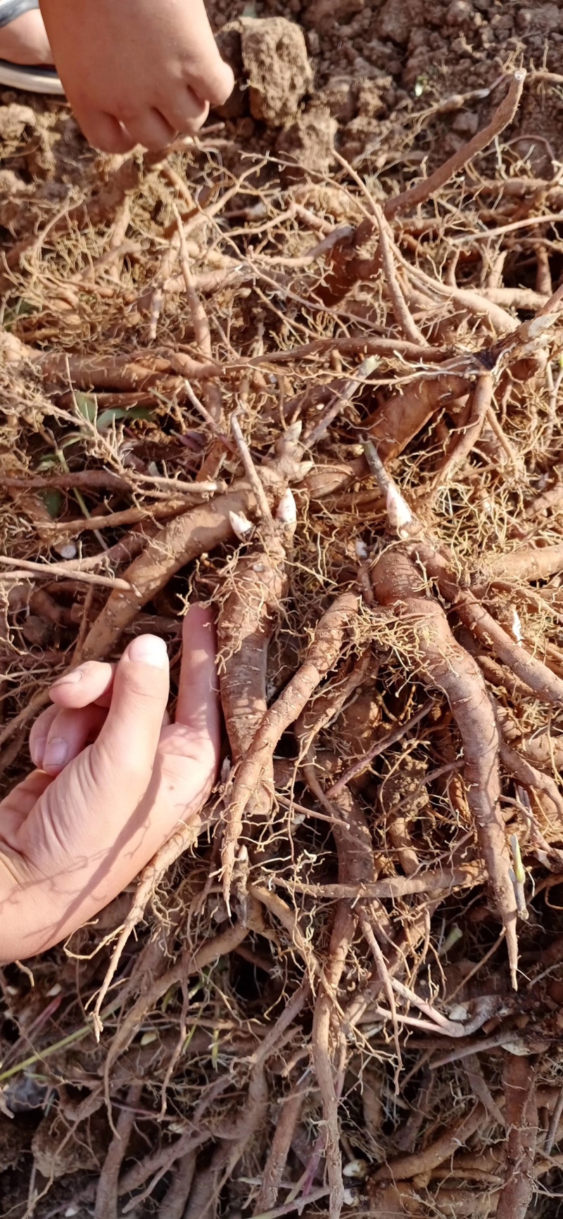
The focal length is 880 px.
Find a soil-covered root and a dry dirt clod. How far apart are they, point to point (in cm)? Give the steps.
Soil-covered root: pixel (466, 712), depth ≈ 32.0 cm
Dry dirt clod: pixel (270, 66), depth ≈ 43.1 cm
Gap in the image plane ≈ 31.2 cm
Depth gap = 43.1 − 32.0 = 11.1 cm
Distance = √(gap in the image plane² + depth gap²) = √(31.2² + 11.1²) = 33.1 cm
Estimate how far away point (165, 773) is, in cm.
32.9
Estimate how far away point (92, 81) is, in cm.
36.0
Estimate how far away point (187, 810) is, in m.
0.335
